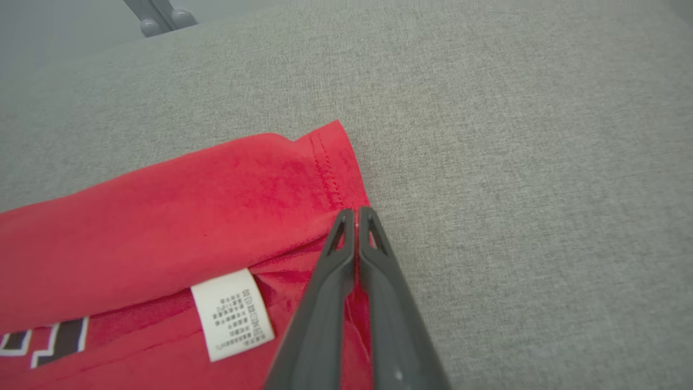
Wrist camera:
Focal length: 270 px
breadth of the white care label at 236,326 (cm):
2.5
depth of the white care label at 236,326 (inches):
4.1
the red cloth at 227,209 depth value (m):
0.122
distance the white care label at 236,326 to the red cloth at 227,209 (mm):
50
